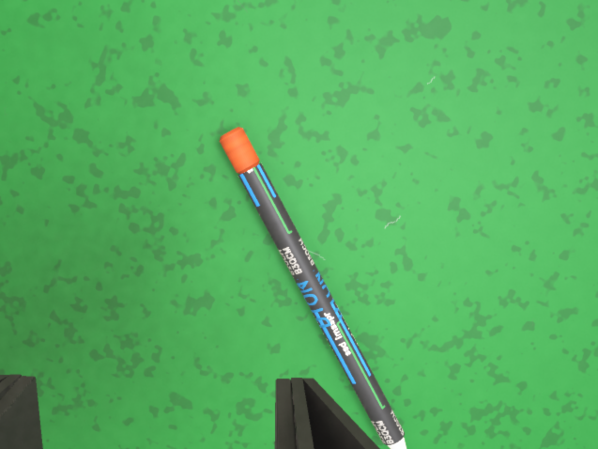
**Question:** I need the distance between the fingertips and the pen.
**Answer:** 105 mm

**Question:** For a straight-on approach to pixel [447, 432], what lateral and vertical repositioning does the gripper need first?
**Answer:** 83 mm to the right; 68 mm down

**Question:** Give the lateral move that would center the gripper on pixel [41, 349].
**Answer:** 62 mm to the left

